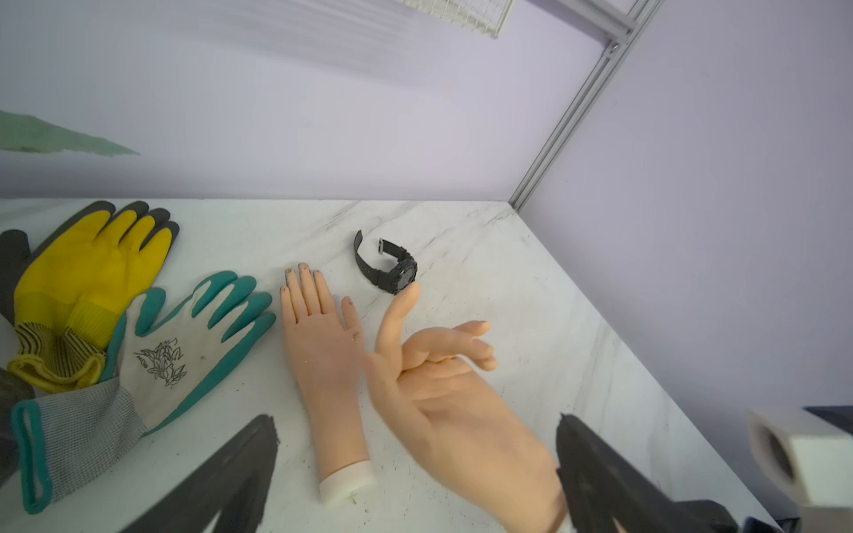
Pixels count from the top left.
### If only the right half of the picture were kept, would the yellow glove at pixel <88, 267> be cropped out?
yes

### Which direction, left or right, do you sweep the teal glove at pixel <184, 341> to get it closer to the gripper, as the camera sees it?
right

